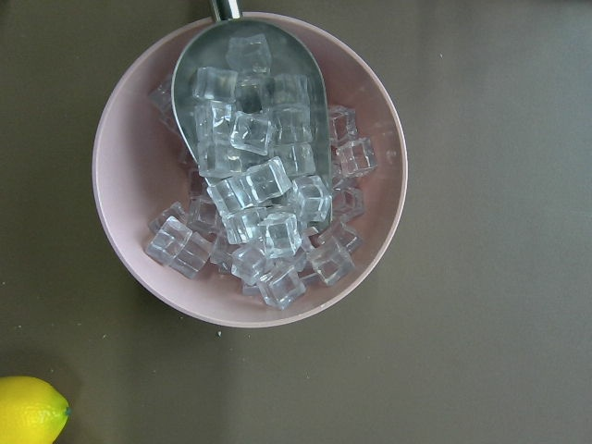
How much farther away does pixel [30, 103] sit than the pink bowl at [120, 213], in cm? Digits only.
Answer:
8.2
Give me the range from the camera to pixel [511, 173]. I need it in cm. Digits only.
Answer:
37.0
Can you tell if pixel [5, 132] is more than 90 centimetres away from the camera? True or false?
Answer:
false
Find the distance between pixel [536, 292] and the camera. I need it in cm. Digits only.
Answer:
36.9
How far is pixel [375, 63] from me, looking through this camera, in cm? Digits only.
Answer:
37.0
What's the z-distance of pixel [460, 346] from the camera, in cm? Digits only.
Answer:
36.9
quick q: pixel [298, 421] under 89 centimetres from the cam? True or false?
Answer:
true
